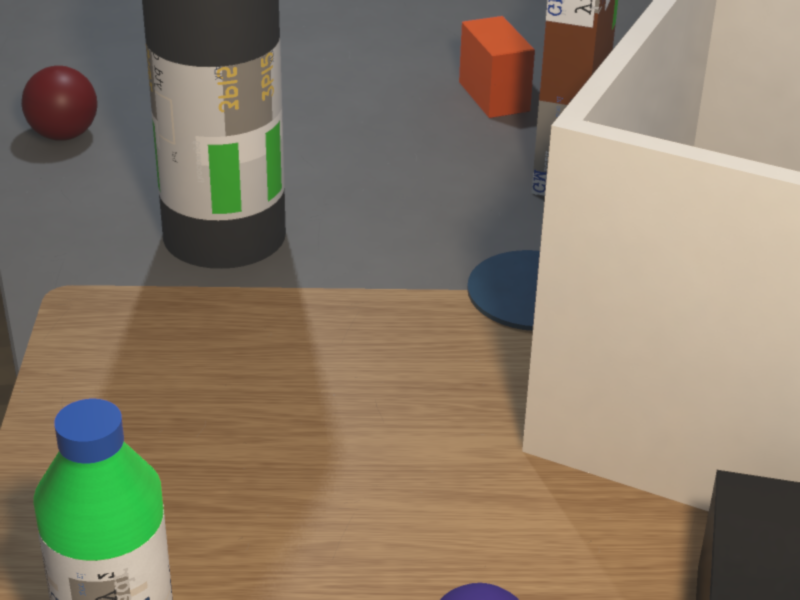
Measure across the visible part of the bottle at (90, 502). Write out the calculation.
True span: about 5.8 cm
Edges: (34, 508), (161, 496)
Apparent span = sqrt((161 - 34)^2 + (508 - 496)^2) = 128 px
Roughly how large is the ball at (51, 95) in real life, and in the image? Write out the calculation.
True span: about 5.7 cm
Edges: (32, 76), (86, 129)
Apparent span = sqrt((86 - 32)^2 + (129 - 76)^2) = 76 px
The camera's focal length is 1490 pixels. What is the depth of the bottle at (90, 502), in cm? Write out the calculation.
Distance from the camera = focal length * true span / apparent span = 1490 * 5.8 / 128 = 67.5 cm
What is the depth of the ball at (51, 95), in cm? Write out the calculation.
Distance from the camera = focal length * true span / apparent span = 1490 * 5.7 / 76 = 111.8 cm
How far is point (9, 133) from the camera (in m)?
1.181
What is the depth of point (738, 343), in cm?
77.6
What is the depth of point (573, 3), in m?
1.025
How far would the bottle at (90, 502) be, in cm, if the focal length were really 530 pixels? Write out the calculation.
Distance from the camera = focal length * true span / apparent span = 530 * 5.8 / 128 = 24.0 cm
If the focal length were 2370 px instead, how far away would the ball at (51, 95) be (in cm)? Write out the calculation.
Distance from the camera = focal length * true span / apparent span = 2370 * 5.7 / 76 = 177.8 cm
